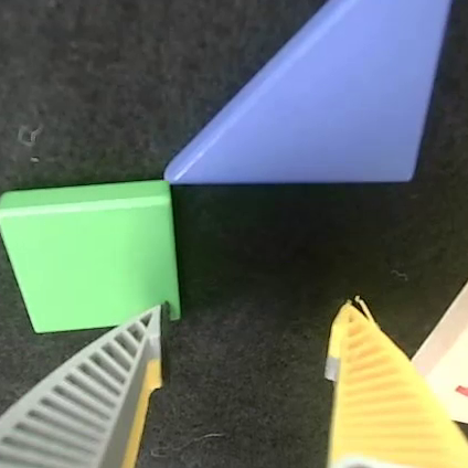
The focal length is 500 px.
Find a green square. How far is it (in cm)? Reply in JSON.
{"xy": [89, 248], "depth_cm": 10.7}
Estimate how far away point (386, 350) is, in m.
0.10
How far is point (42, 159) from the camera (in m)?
0.10
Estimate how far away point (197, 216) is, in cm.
11.1
